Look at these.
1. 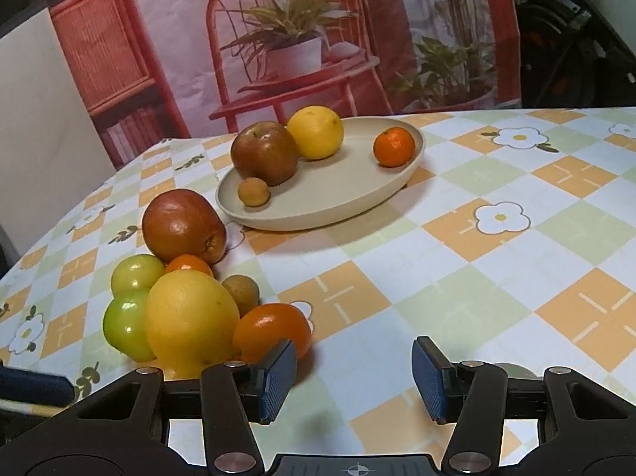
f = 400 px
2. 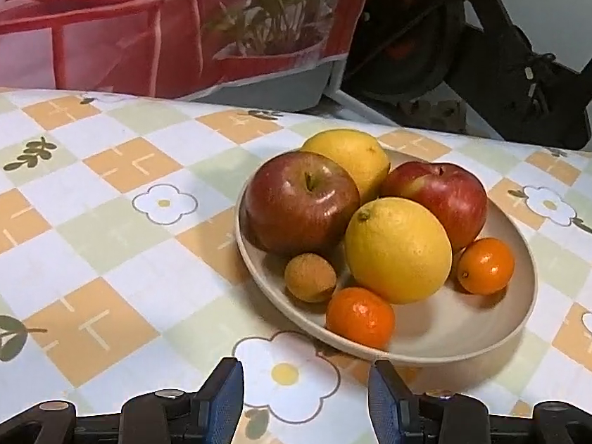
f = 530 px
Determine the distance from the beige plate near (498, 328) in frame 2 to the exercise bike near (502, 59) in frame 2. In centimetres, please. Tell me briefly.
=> Looks like 105.0cm.
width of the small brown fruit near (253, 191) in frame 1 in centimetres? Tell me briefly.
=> Close to 2.9cm.
